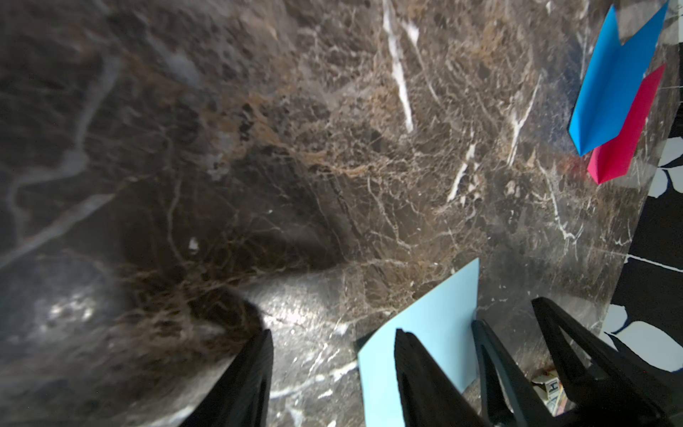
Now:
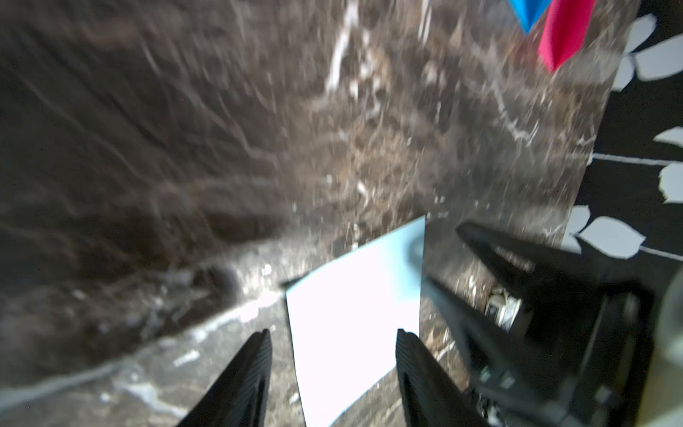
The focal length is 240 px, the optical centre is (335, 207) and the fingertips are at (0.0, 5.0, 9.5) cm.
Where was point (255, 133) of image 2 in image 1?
[403, 230]
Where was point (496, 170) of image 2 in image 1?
[547, 264]
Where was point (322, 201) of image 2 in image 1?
[428, 281]
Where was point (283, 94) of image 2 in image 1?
[424, 203]
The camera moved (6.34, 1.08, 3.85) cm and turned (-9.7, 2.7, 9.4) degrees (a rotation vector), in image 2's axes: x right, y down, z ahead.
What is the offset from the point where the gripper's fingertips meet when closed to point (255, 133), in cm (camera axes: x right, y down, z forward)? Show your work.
In image 1: (403, 230)
Lens distortion: small
Without the rotation = (403, 230) rotated by (9.7, -2.7, -9.4) degrees = (391, 179)
Parallax in x = 391 - 255 = 136 px
Pixels from centre = 391 - 335 = 56 px
Depth = (focal length * move right - pixels from centre * move ahead) / parallax = (240 * 6.34 - 56 * 3.85) / 136 = (1521.6 - 215.6) / 136 = 1306 / 136 = 9.6 cm
Right of the camera: about -3.2 cm
Down from the camera: about -2.7 cm
Offset = (right, down, depth) - fingertips = (-3.2, -2.7, 9.6) - (0.0, 5.0, 9.5) = (-3.2, -7.7, 0.1) cm
Would the fingertips close on that exact spot? no
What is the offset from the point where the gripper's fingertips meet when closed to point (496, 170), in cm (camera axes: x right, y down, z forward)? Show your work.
In image 1: (547, 264)
Lens distortion: small
Without the rotation = (547, 264) rotated by (9.7, -2.7, -9.4) degrees = (528, 189)
Parallax in x = 528 - 496 = 32 px
Pixels from centre = 528 - 335 = 193 px
Depth = (focal length * move right - pixels from centre * move ahead) / parallax = (240 * 6.34 - 193 * 3.85) / 32 = (1521.6 - 743.05) / 32 = 778.55 / 32 = 24.3 cm
Right of the camera: about 16.4 cm
Down from the camera: about -3.5 cm
Offset = (right, down, depth) - fingertips = (16.4, -3.5, 24.3) - (0.0, 5.0, 9.5) = (16.4, -8.5, 14.8) cm
Would the fingertips close on that exact spot? no
